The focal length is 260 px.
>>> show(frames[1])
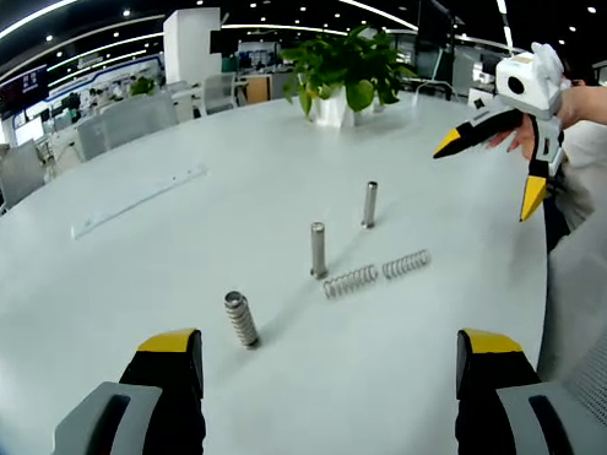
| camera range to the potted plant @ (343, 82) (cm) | 57 |
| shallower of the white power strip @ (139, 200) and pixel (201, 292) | pixel (201, 292) |
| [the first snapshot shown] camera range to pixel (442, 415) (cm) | 13 |
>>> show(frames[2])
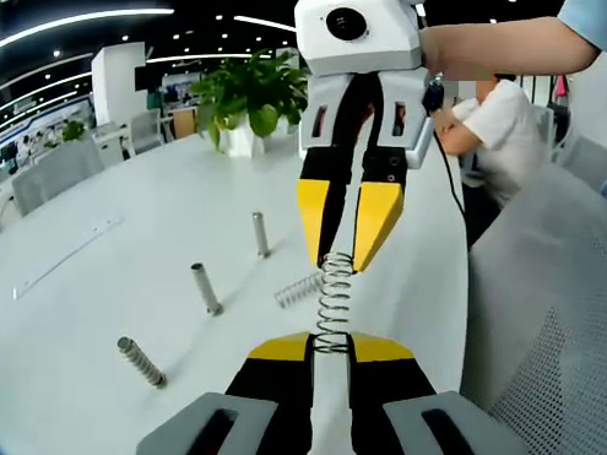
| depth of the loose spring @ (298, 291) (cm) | 25 |
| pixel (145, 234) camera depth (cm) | 37 |
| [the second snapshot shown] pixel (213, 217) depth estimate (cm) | 41 |
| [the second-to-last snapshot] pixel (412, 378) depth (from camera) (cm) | 16 |
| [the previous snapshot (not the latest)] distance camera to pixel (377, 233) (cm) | 30 |
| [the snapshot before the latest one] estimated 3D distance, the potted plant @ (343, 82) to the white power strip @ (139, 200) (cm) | 53 |
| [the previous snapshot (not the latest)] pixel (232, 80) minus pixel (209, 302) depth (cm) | 257 |
